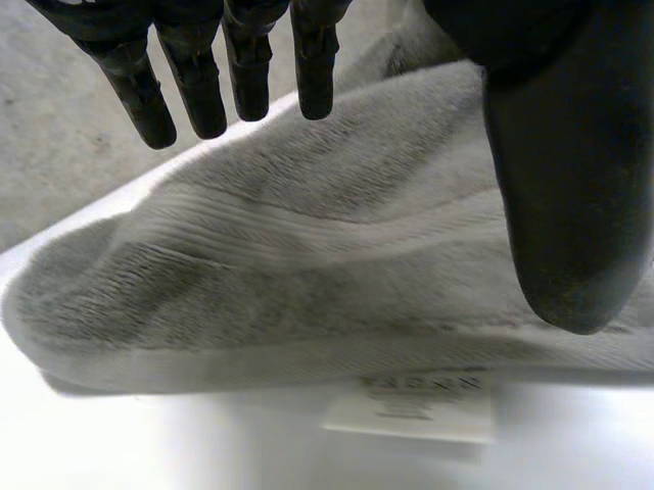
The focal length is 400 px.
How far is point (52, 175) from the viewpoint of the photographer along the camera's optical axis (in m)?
0.587

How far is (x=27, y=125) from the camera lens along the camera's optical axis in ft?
1.838

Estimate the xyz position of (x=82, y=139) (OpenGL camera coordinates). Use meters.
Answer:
(-0.377, 0.168, -0.611)

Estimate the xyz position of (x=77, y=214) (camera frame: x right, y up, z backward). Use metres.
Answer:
(-0.374, 0.050, -0.594)

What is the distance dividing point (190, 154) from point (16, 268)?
31.8cm

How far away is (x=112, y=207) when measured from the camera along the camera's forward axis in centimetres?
55.8

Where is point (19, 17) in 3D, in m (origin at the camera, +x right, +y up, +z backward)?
(-0.420, 0.315, -0.545)

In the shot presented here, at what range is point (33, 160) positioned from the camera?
569mm

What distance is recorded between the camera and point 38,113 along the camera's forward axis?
22.39 inches

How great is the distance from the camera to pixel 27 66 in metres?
0.554

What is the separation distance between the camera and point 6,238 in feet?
1.820

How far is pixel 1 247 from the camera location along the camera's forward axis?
550 millimetres

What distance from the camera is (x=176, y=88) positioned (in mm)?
707
